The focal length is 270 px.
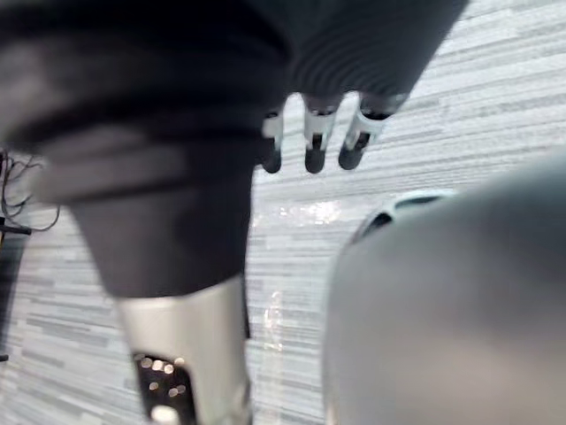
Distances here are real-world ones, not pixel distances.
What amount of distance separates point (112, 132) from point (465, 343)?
103 mm

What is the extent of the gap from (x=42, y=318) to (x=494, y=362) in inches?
46.65

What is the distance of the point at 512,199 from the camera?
0.098 metres

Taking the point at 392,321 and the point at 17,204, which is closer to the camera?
the point at 392,321

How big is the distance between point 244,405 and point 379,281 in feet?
0.227

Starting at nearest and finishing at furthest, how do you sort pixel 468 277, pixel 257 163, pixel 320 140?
pixel 257 163, pixel 468 277, pixel 320 140

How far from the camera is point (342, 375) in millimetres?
131

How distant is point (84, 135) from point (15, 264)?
1.386 meters

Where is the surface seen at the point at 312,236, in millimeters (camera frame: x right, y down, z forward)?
(76, 30, 549)

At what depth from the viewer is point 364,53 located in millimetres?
70

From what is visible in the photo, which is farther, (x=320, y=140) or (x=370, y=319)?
(x=320, y=140)

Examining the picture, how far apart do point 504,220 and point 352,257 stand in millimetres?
66

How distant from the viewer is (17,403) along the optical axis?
84.7cm

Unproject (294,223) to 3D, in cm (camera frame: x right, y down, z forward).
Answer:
(4.1, 0.2, 57.3)

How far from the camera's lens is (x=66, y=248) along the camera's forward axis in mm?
902

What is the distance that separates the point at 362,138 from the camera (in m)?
0.157

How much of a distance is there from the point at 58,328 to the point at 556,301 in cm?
112.7

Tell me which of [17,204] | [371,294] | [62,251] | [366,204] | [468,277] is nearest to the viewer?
[468,277]

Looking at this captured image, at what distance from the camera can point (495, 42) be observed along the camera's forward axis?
19.71 inches

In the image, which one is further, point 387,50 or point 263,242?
point 263,242

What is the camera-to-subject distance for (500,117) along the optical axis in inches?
18.37

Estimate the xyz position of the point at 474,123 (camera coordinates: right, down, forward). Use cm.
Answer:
(35.9, -17.9, 48.0)

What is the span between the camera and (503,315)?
0.076 meters
